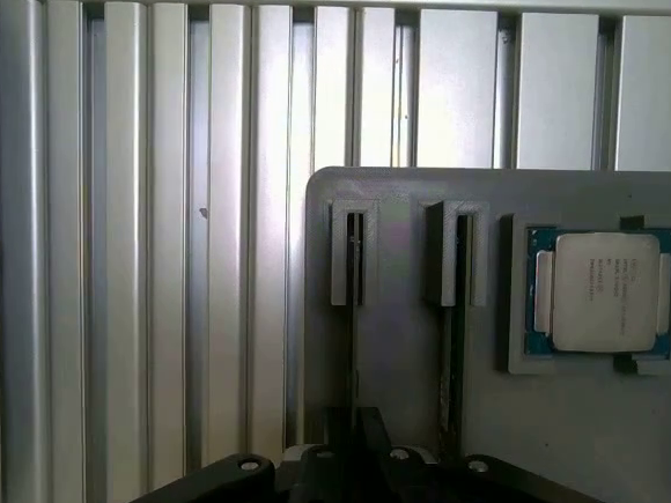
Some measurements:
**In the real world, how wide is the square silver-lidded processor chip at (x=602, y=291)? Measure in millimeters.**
38 mm

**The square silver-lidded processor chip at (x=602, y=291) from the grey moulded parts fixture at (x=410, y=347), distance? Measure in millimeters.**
69 mm

